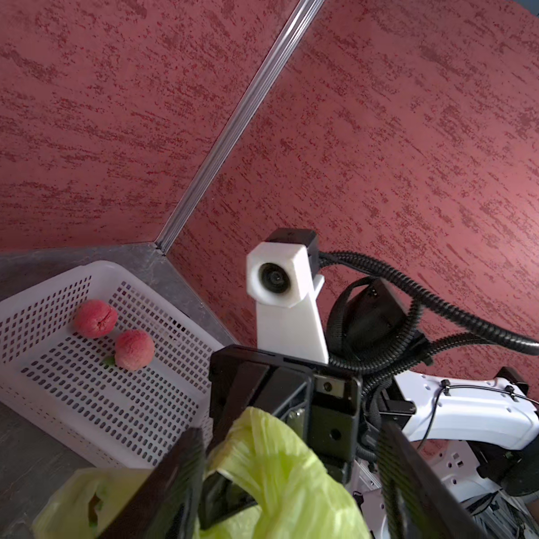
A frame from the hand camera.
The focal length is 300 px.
**Question:** By how much should the gripper move forward to bring its tips level with the plastic bag located at [273, 466]? Roughly is fine. Write numbers in words.
**Answer:** eighteen millimetres

**Question:** For the plastic bag located at [273, 466], what's the left/right correction for the gripper? Roughly is fine. Write numbers in words.
**Answer:** eight millimetres to the left

**Question:** Say whether I should move up or down, in my camera's view, to point at the plastic bag located at [273, 466].
**Answer:** down

